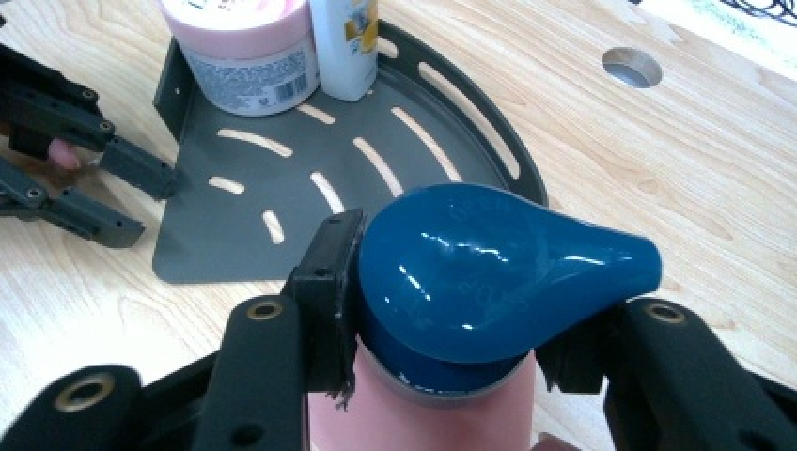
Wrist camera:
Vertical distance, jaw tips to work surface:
12.1 centimeters
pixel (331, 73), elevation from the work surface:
3.0 centimeters
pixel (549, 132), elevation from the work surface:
0.0 centimeters
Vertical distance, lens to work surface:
22.2 centimeters
